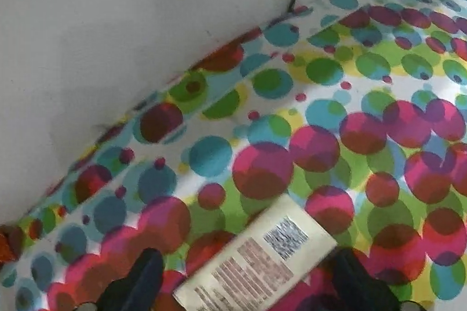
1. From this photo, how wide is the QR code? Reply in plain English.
That'd be about 1.2 cm.
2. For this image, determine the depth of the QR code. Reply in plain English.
Roughly 10.2 cm from the viewpoint.
